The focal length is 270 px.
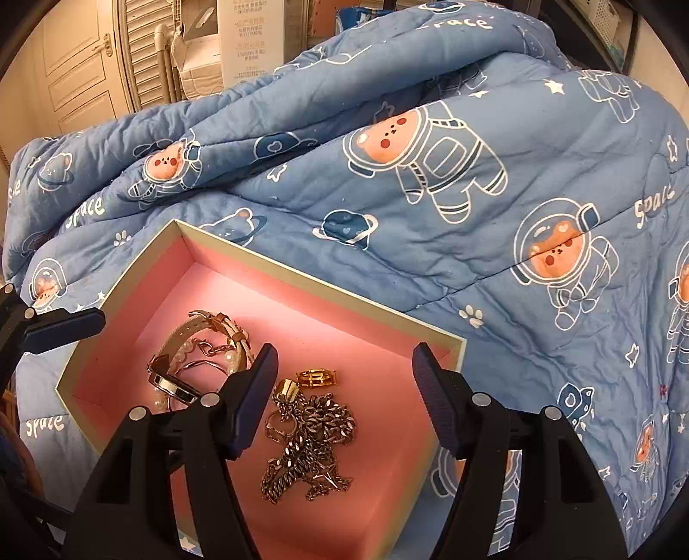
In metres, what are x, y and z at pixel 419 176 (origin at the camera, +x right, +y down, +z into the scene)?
(0.049, -0.066, 0.159)

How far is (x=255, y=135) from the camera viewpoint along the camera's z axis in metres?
0.18

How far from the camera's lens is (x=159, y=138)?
18.8 centimetres

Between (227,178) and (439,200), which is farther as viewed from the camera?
(227,178)

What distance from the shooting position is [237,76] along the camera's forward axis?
1.104ft

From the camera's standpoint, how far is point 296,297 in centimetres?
15.9

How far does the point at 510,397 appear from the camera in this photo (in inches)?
5.79

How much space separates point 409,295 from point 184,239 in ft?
0.56

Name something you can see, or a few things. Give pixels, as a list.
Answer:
- dark metal chain (310, 448)

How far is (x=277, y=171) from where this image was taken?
0.21 meters

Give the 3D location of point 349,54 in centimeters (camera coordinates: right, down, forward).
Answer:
(0.4, -17.6, 15.4)

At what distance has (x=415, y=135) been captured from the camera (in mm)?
148

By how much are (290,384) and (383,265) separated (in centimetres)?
11.0

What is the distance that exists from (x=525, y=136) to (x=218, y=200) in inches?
9.94

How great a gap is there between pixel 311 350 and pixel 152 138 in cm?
25.0

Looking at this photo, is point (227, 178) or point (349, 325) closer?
point (349, 325)

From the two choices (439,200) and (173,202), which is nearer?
(439,200)

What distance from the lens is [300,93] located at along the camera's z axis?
6.56 inches
